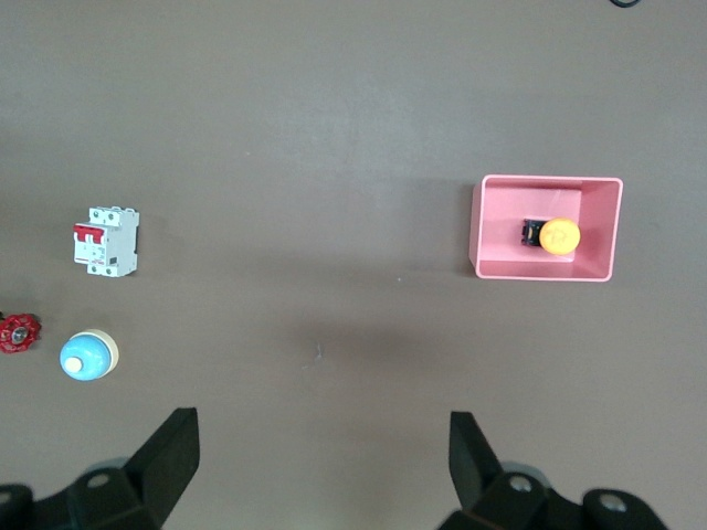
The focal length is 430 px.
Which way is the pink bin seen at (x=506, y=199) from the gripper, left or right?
right

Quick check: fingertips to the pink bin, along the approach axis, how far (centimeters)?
35.8 centimeters

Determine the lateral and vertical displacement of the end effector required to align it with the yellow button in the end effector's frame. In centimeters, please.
22.1 centimeters right, then 6.1 centimeters up

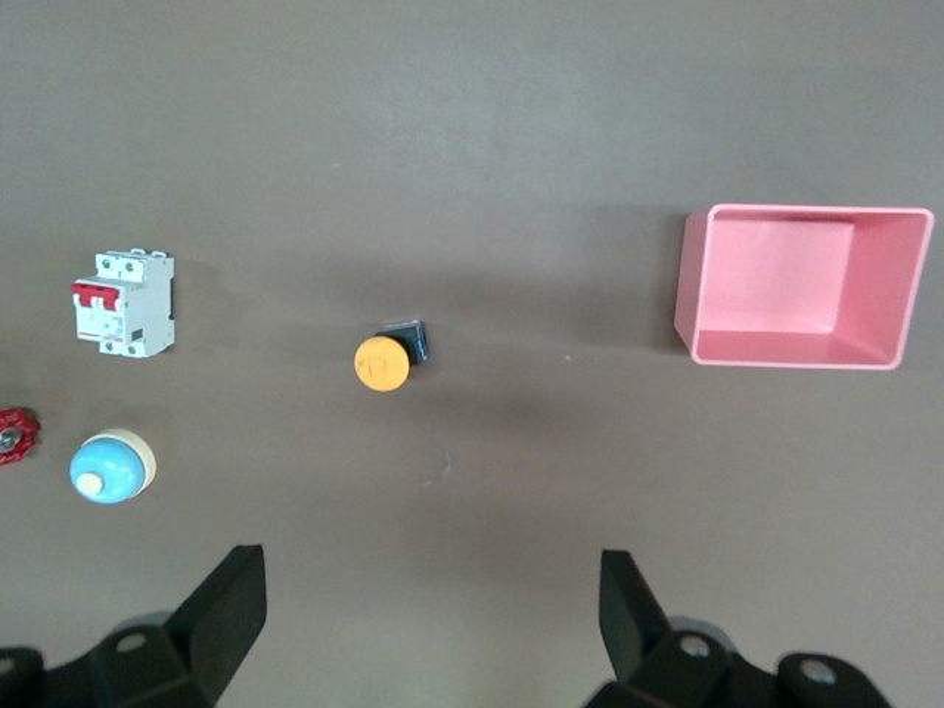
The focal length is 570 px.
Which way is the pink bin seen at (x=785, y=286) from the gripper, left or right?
right

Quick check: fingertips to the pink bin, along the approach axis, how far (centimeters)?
29.6 centimeters

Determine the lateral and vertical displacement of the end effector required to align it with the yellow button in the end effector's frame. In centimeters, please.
5.3 centimeters left, then 2.9 centimeters up

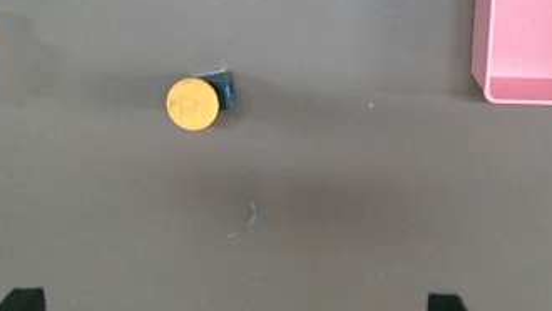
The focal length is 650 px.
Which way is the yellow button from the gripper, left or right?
left

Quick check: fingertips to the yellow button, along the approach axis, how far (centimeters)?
31.6 centimeters

